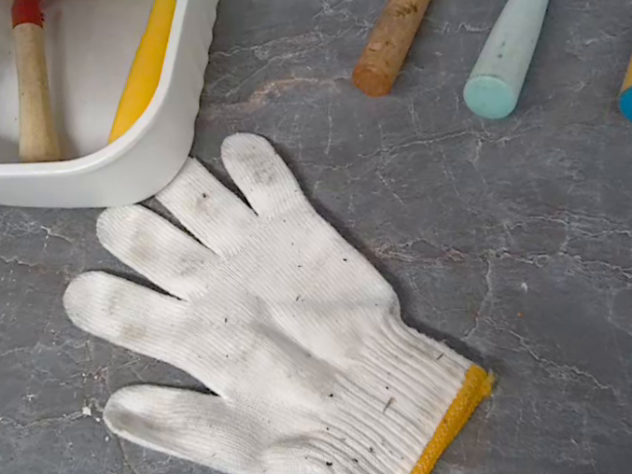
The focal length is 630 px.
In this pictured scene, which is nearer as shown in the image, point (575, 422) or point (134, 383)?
point (575, 422)

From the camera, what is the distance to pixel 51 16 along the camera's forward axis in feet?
1.358

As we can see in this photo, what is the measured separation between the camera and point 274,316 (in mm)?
311

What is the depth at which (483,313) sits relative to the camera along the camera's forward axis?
30.3 centimetres

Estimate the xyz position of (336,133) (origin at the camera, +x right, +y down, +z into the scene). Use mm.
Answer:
(10, -55, 351)

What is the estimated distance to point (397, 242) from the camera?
12.70 inches

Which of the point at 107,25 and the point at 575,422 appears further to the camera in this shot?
the point at 107,25

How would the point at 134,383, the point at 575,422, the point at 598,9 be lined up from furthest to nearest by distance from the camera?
1. the point at 598,9
2. the point at 134,383
3. the point at 575,422

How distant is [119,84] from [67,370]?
166 millimetres

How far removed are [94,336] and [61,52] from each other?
0.184 meters

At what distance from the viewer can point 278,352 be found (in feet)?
0.975

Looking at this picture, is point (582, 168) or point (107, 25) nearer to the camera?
point (582, 168)

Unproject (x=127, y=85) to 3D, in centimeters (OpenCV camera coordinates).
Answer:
(-11.0, -8.2, 35.6)

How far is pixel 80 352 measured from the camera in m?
0.326

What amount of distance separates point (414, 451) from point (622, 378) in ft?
0.320

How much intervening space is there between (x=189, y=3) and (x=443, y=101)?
0.146 meters

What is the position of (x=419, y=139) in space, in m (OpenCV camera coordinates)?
(0.055, -0.050, 0.342)

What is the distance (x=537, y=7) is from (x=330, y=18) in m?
0.118

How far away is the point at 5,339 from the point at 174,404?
0.109 meters

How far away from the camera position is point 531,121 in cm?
33.6

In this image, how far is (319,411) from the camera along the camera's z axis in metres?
0.288

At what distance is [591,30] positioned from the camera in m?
0.351

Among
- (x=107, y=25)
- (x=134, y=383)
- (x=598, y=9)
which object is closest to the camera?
(x=134, y=383)
